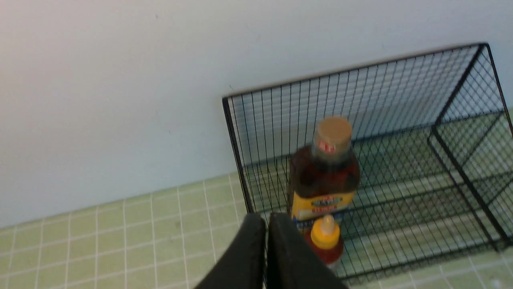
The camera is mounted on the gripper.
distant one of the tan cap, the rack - the rack
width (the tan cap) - 3.3 centimetres
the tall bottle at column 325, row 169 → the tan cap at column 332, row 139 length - 4.0 centimetres
